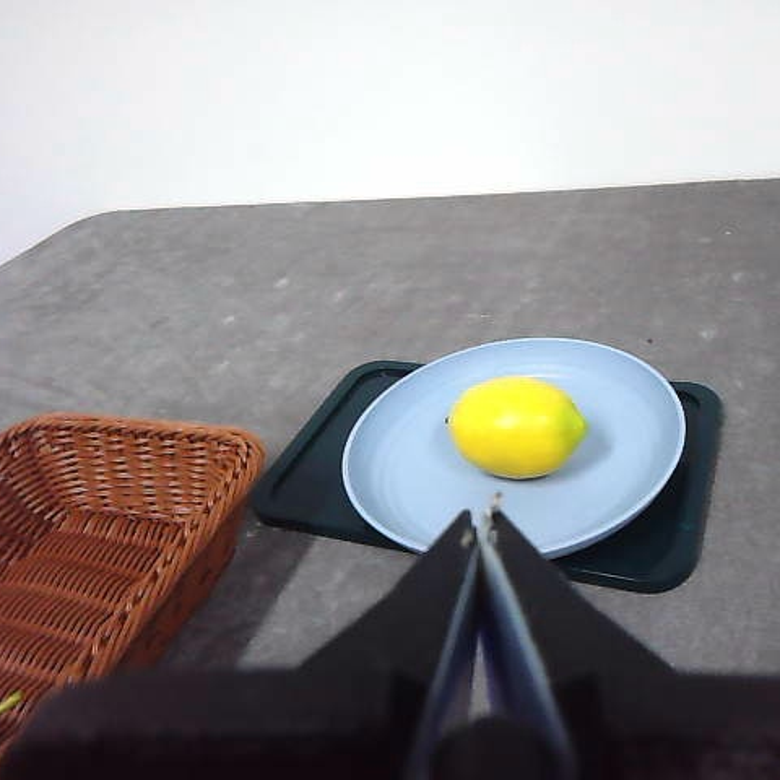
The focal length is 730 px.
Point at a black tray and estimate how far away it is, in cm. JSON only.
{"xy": [671, 543], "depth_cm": 36.9}
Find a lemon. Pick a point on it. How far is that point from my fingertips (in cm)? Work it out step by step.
Where the fingertips would meet: pixel (486, 563), depth ~ 12.3 cm
Lemon: pixel (515, 424), depth ~ 38.5 cm
Ahead = object depth - fingertip depth = 38.5 - 12.3 = 26.2 cm
Right of the fingertips ~ 1.7 cm
Down from the fingertips ~ -1.0 cm
Distance = sqrt(ahead**2 + right**2 + down**2) = sqrt(26.2**2 + 1.7**2 + (-1.0)**2) = 26.3 cm
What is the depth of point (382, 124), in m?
0.789
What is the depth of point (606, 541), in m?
0.377
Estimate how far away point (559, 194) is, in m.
0.767
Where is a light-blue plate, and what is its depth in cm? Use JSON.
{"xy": [631, 408], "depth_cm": 44.2}
